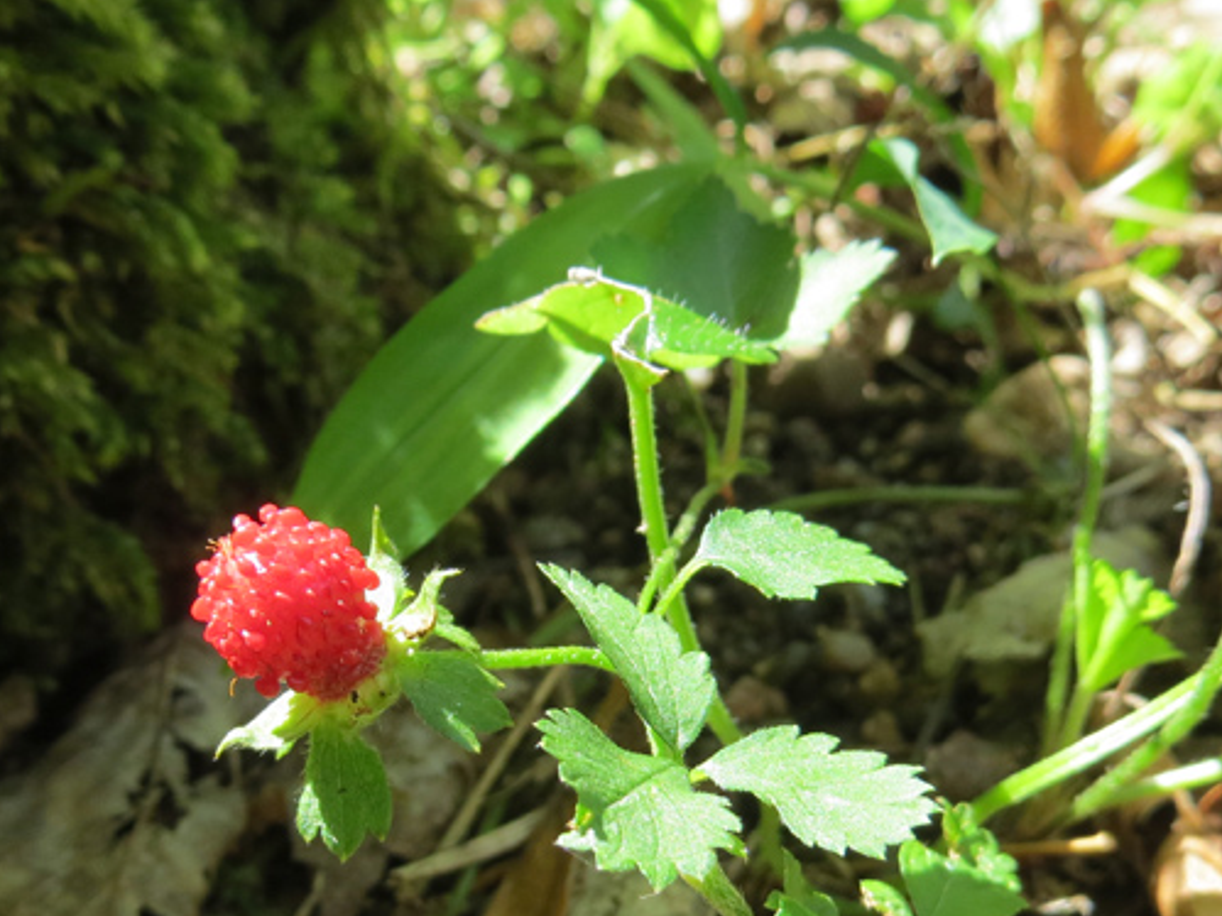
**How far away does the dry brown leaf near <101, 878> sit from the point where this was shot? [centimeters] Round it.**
Maybe 13 cm.

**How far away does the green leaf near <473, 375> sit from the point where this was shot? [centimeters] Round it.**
Maybe 13 cm.

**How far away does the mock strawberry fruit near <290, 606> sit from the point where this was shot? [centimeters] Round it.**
Maybe 9 cm.

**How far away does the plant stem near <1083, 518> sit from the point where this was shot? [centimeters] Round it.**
Maybe 13 cm.

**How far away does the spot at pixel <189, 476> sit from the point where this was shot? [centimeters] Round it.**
Maybe 14 cm.

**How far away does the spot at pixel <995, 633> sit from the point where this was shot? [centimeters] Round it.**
Maybe 15 cm.

